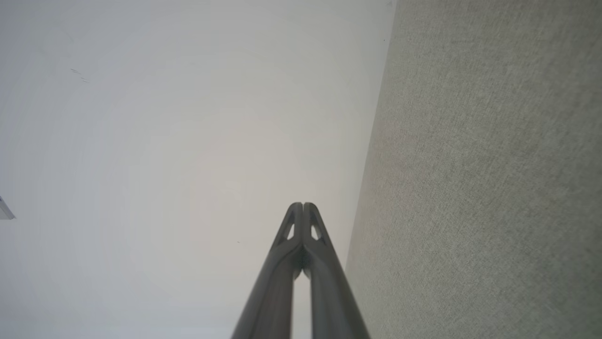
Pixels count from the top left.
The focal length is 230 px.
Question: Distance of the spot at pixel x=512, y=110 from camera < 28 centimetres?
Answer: Yes.

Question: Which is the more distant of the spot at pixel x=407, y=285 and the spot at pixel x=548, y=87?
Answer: The spot at pixel x=407, y=285.

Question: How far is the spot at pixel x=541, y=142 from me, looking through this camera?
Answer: 11.4 centimetres.

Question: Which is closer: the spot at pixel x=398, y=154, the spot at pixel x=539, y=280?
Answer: The spot at pixel x=539, y=280.

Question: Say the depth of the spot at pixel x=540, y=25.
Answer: 11.3 centimetres.

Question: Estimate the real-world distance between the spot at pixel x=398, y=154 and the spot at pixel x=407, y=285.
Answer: 14.6 centimetres.

